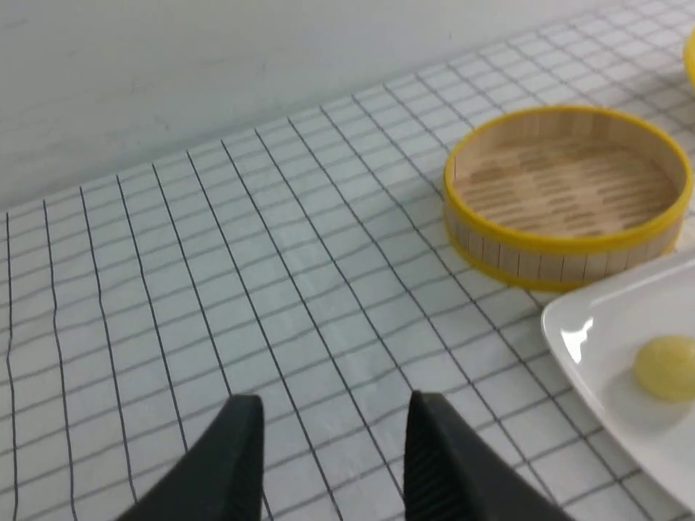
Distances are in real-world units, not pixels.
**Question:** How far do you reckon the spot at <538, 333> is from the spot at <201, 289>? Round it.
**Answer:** They're about 34 centimetres apart.

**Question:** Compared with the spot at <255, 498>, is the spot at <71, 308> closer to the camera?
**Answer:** No

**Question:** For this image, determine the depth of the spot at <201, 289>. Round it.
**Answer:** Maybe 69 centimetres.

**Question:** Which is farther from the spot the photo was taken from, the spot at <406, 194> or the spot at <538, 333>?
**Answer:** It's the spot at <406, 194>.

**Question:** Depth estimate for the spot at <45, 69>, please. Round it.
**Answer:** Depth: 73 centimetres.

